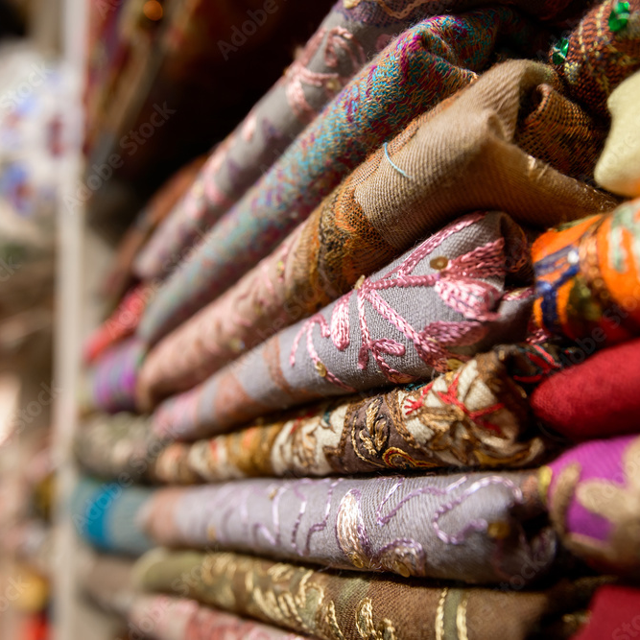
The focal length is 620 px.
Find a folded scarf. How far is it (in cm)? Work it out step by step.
Location: (399, 214)
Opposite edges: (138, 383), (576, 106)
Size in the image = √((576 − 138)² + (383 − 106)²) = 518 px
True size ≈ 21.0 cm
Depth = focal length × true size ÷ size in the image = 620 × 21.0 ÷ 518 = 25.1 cm
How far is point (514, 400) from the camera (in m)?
0.22
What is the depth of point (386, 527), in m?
0.26
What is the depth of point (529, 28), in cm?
27.3
